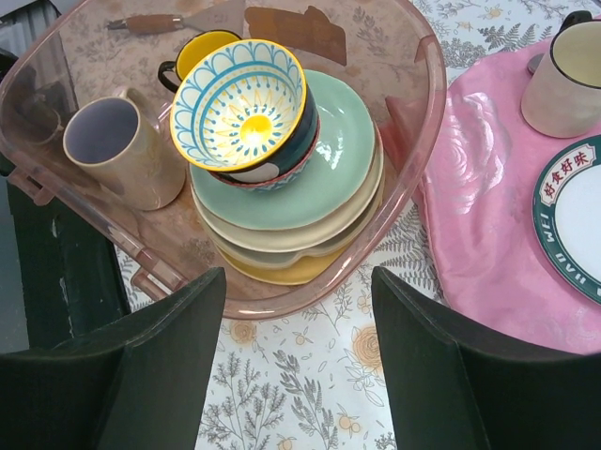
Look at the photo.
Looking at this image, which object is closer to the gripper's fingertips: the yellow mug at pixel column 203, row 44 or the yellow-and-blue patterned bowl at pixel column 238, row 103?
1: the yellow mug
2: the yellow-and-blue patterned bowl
2

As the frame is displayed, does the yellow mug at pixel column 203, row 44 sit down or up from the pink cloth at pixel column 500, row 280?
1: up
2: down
1

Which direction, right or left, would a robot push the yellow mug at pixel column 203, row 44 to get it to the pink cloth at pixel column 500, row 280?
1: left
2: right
2

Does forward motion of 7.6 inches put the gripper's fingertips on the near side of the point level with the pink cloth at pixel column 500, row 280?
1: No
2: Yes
1

